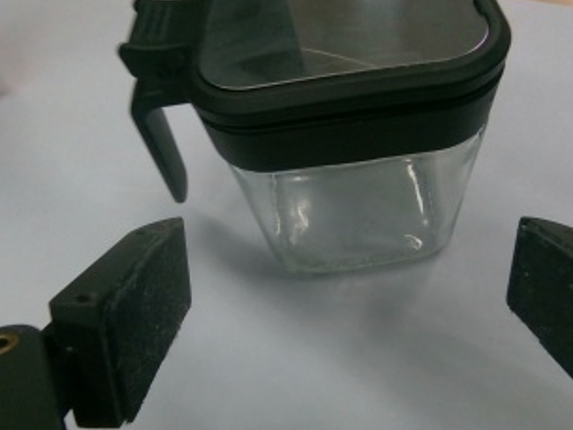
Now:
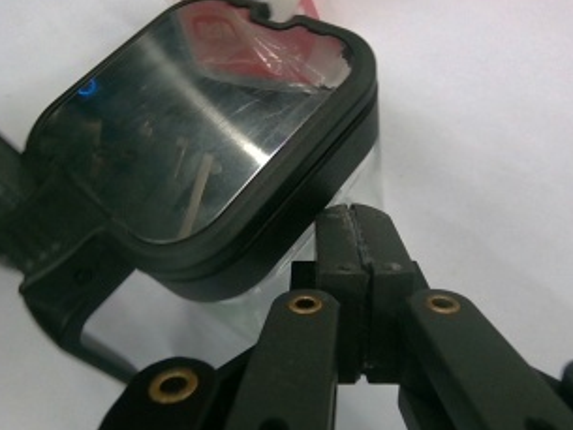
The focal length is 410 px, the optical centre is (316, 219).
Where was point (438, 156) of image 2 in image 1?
[81, 187]
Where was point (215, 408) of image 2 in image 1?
on the gripper
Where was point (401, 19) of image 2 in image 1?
[75, 68]
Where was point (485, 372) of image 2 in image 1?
on the gripper
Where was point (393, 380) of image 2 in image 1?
on the gripper
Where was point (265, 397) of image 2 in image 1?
on the gripper
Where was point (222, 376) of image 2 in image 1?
on the gripper
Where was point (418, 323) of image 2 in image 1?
on the gripper
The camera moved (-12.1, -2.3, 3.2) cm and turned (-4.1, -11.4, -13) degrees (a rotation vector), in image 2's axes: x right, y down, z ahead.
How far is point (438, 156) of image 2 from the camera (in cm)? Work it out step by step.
Match in image 1: (81, 187)
Lens distortion: small
With the camera's turn undone = (81, 187) rotated by (4.1, 11.4, 13) degrees = (192, 122)
Parallax in x = 192 - 438 = -246 px
Pixels from centre = 192 - 316 = -124 px
Depth = (focal length * move right - pixels from centre * move ahead) / parallax = (410 * (-12.1) - (-124) * 3.2) / (-246) = (-4961 - (-396.8)) / (-246) = -4564.2 / (-246) = 18.6 cm
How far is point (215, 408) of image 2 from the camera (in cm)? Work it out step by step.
Match in image 1: it moves with the camera, so can't triangulate
Depth ≈ 5.4 cm
